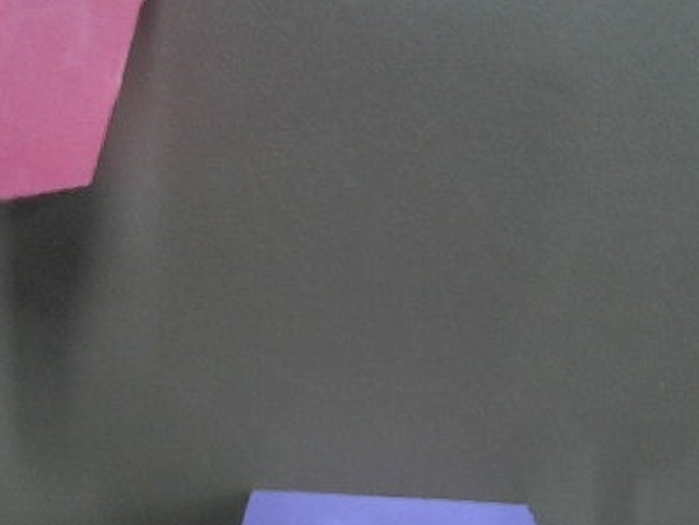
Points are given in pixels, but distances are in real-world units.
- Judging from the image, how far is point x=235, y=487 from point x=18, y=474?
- About 47 millimetres, straight-line.
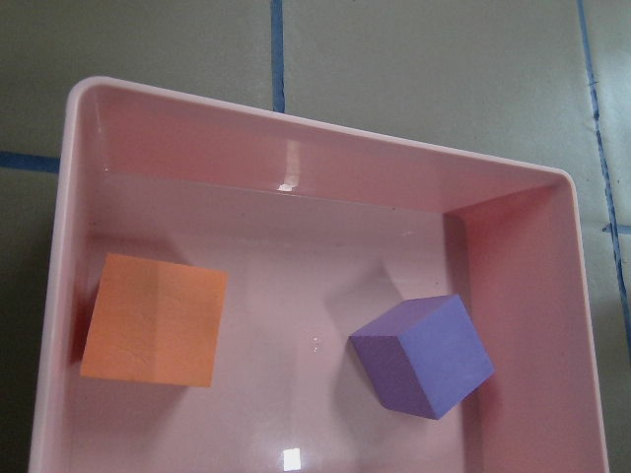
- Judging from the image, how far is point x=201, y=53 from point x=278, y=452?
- About 290 millimetres, straight-line.
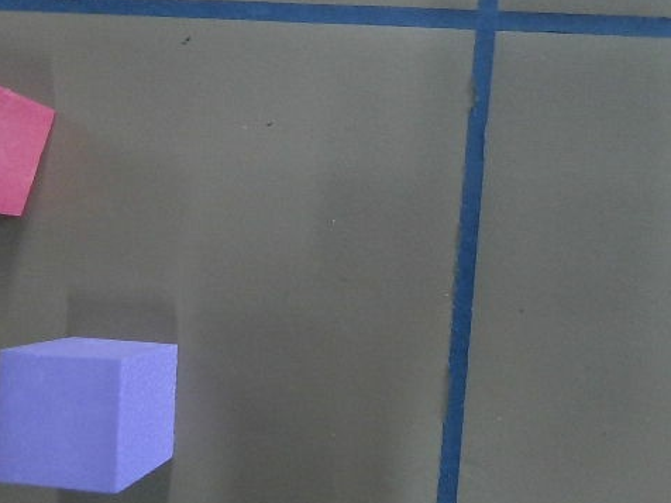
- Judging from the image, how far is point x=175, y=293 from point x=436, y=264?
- About 141 millimetres, straight-line.
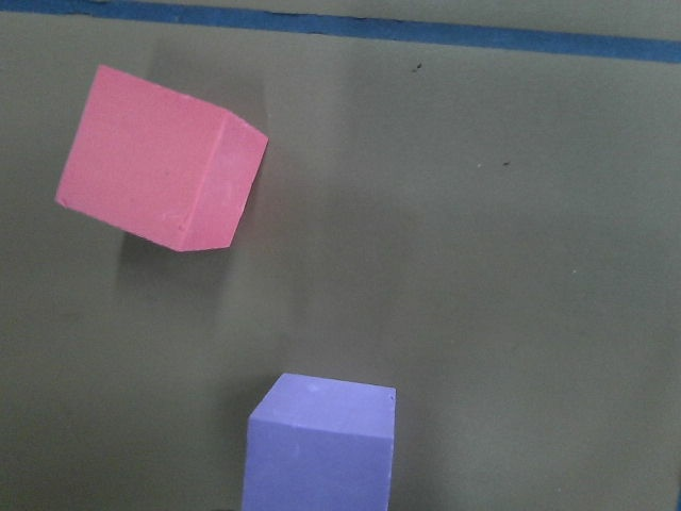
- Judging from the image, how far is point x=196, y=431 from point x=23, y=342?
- About 112 millimetres, straight-line.
